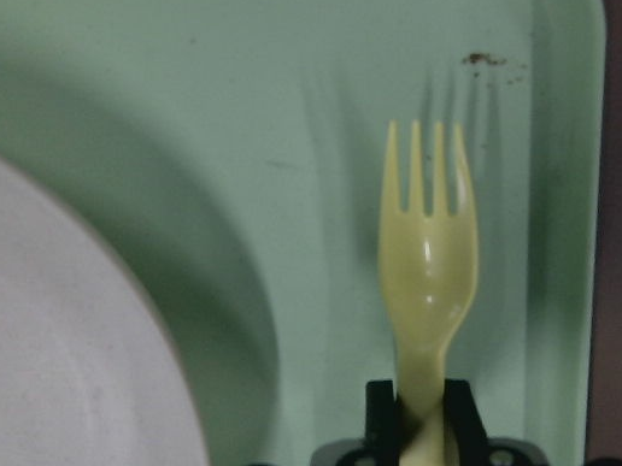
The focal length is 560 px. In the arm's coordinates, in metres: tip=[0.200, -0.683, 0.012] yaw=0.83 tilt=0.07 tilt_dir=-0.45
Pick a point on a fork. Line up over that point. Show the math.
Fork: at (428, 248)
Where the gripper would land: (417, 418)
Error right in the image ≈ 0.002 m
Error up in the image ≈ 0.051 m
Image right, in the arm's axes = (cos(yaw), sin(yaw)) = (cos(0.83), sin(0.83)) = (0.675, 0.738)
Image up, in the arm's axes = (-sin(yaw), cos(yaw)) = (-0.738, 0.675)
Move = error right × image right + error up × image up = 0.002 × (0.675, 0.738) + 0.051 × (-0.738, 0.675) = (-0.036, 0.036) m
Target = tip + move = (0.200, -0.683) + (-0.036, 0.036) = (0.164, -0.647) m
Distance to move = √((-0.036)² + 0.036²) = 0.051 m
Lined up to begin with (within 0.02 m)? 0.051 ≥ 0.02, so no
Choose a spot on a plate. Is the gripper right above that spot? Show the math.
Plate: at (93, 425)
Where the gripper would land: (417, 418)
Error right in the image ≈ -0.097 m
Error up in the image ≈ -0.003 m
Image right, in the arm's axes = (cos(yaw), sin(yaw)) = (cos(0.83), sin(0.83)) = (0.675, 0.738)
Image up, in the arm's axes = (-sin(yaw), cos(yaw)) = (-0.738, 0.675)
Move = error right × image right + error up × image up = -0.097 × (0.675, 0.738) + (-0.003) × (-0.738, 0.675) = (-0.063, -0.074) m
Target = tip + move = (0.200, -0.683) + (-0.063, -0.074) = (0.137, -0.757) m
Distance to move = √((-0.063)² + (-0.074)²) = 0.097 m
Lined up (within 0.02 m)? 0.097 ≥ 0.02, so no
